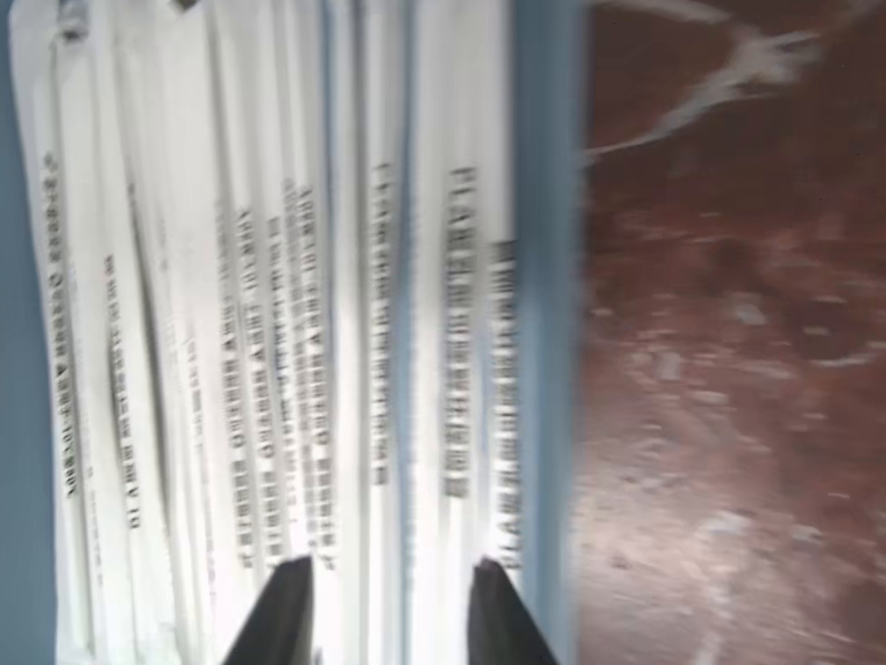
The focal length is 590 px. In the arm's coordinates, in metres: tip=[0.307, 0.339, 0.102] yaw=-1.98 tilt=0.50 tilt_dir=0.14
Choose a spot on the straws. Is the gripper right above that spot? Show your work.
Straws: at (267, 281)
Spot straight below the gripper: (469, 420)
Offset right in the image ≈ -0.066 m
Offset up in the image ≈ 0.038 m
Image right, in the arm's axes = (cos(yaw), sin(yaw)) = (cos(-1.98), sin(-1.98)) = (-0.398, -0.917)
Image up, in the arm's axes = (-sin(yaw), cos(yaw)) = (0.917, -0.398)
Move = offset right × image right + offset up × image up = -0.066 × (-0.398, -0.917) + 0.038 × (0.917, -0.398) = (0.061, 0.045) m
New position = tip + move = (0.307, 0.339) + (0.061, 0.045) = (0.368, 0.384) m
Distance to move = √(0.061² + 0.045²) = 0.076 m
Lined up (within 0.02 m)? 0.076 ≥ 0.02, so no
